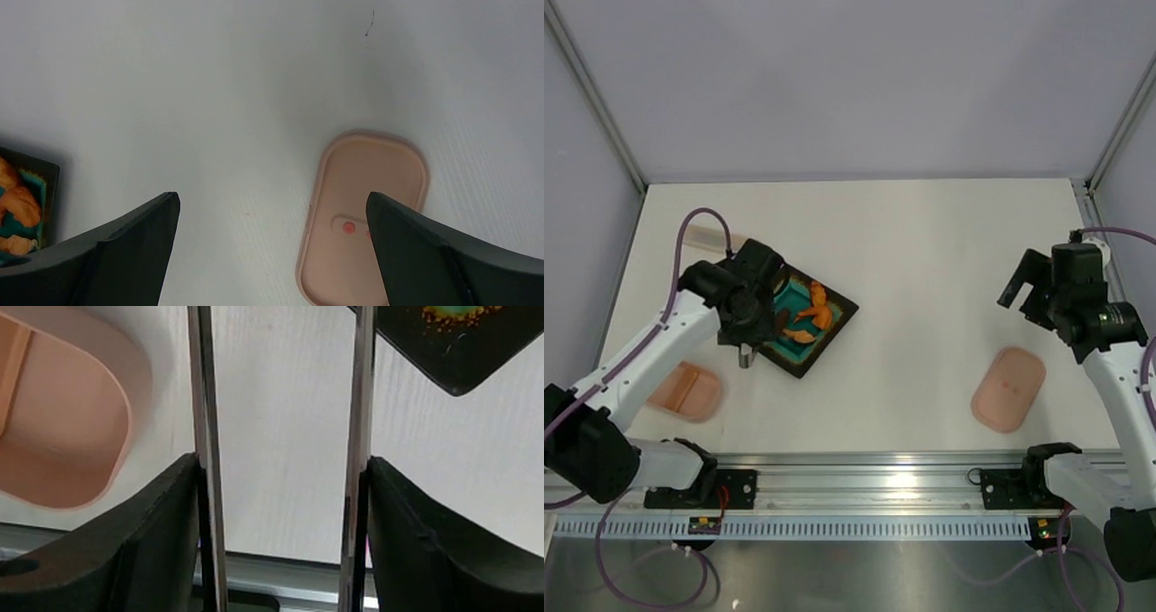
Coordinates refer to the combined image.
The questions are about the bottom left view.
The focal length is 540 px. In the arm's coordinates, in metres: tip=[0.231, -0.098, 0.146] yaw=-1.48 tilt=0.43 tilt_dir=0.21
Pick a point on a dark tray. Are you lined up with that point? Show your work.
Dark tray: pixel (470, 354)
Where the gripper would land: (305, 323)
Error right in the image ~ 0.079 m
Error up in the image ~ -0.006 m
Image right, in the arm's axes = (cos(yaw), sin(yaw)) = (cos(-1.48), sin(-1.48)) = (0.091, -0.996)
Image up, in the arm's axes = (-sin(yaw), cos(yaw)) = (0.996, 0.091)
Move = error right * image right + error up * image up = 0.079 * (0.091, -0.996) + (-0.006) * (0.996, 0.091) = (0.001, -0.079) m
Target = tip + move = (0.231, -0.098) + (0.001, -0.079) = (0.232, -0.177) m
Length of the move = sqrt(0.001**2 + (-0.079)**2) = 0.079 m
Lined up (within 0.02 m)? 0.079 >= 0.02, so no
